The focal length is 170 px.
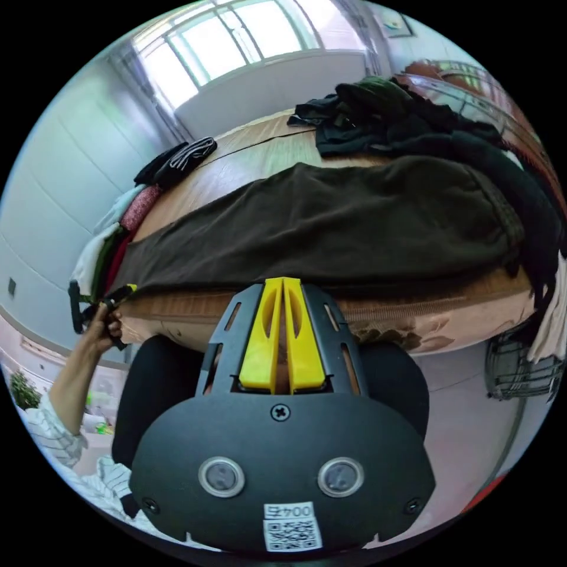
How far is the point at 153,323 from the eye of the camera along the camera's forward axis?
0.352 metres

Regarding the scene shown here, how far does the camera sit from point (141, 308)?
0.369m

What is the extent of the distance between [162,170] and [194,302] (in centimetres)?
94.7

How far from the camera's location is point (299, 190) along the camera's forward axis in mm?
324

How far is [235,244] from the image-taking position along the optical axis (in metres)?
0.308

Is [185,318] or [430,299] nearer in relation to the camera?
[430,299]

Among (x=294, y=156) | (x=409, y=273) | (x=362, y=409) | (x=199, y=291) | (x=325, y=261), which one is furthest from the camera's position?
(x=294, y=156)

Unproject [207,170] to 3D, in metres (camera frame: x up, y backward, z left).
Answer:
(0.588, -0.646, 0.388)

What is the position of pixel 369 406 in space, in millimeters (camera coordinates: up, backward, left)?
(-41, -45, -29)

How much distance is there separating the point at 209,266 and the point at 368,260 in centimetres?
27.6

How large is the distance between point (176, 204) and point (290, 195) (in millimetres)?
585

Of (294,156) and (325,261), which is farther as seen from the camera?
(294,156)

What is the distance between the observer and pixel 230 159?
615 mm

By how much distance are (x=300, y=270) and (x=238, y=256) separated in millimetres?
120

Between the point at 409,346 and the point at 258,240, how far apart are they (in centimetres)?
32.8

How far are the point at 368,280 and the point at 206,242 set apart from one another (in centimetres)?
34.8

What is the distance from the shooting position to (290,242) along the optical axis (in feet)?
0.869

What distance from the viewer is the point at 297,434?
3.9 centimetres

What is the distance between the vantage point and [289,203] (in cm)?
31.8

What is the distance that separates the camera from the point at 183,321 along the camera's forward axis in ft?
1.024

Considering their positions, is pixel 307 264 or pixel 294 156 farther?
pixel 294 156

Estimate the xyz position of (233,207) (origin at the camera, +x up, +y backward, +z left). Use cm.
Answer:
(20.7, -37.8, 13.3)

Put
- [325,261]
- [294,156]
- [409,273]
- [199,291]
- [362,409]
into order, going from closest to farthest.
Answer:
[362,409] < [409,273] < [325,261] < [199,291] < [294,156]
